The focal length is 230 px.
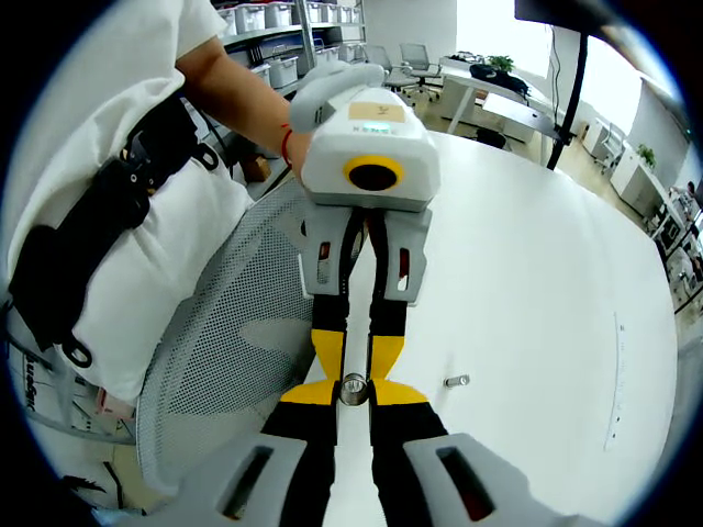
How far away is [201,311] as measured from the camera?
20.5 cm

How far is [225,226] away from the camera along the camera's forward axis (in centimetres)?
21.0

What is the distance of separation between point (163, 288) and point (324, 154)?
0.524 feet

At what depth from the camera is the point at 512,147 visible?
193.9cm

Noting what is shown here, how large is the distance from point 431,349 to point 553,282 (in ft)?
0.88

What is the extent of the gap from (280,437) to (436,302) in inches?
11.46

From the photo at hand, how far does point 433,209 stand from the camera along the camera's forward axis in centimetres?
40.2

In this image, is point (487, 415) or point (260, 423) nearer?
point (487, 415)

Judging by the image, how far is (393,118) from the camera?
0.08 metres

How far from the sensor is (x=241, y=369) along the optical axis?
0.24 m

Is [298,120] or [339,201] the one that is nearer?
[298,120]

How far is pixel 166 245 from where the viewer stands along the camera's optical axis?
0.13m

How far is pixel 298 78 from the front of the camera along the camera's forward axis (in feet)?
4.59

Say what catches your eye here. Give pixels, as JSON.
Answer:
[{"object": "grey mesh chair", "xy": [210, 374]}, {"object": "ring", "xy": [352, 389]}]

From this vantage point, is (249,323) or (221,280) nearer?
(221,280)

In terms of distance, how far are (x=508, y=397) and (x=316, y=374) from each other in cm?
26.0

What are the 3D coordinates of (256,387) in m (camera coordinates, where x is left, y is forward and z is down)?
(0.126, 0.250, 0.145)

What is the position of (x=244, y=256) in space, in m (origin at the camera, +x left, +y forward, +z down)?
(0.128, 0.245, -0.019)
